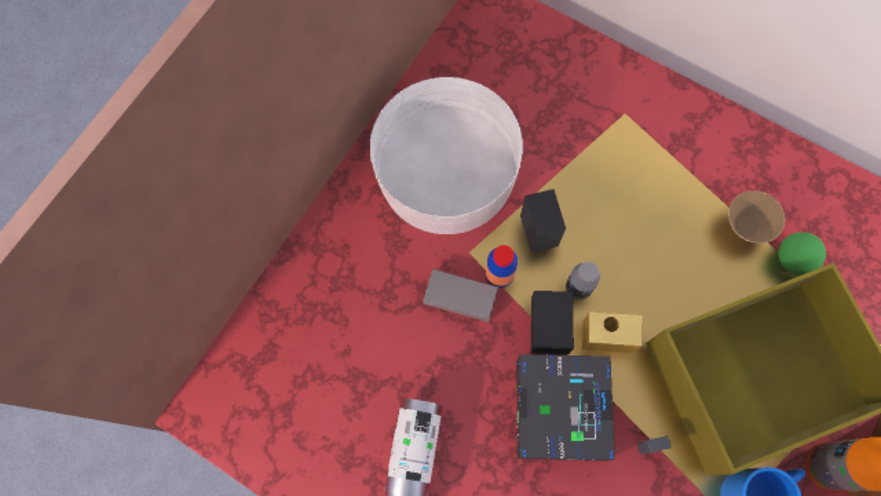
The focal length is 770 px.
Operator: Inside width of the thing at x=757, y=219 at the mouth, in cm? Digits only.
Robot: 8.4
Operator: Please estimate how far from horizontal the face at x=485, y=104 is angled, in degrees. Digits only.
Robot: 87
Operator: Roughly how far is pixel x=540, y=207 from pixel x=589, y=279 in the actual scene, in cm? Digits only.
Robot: 13.1
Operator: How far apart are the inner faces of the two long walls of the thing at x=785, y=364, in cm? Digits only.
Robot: 19.8
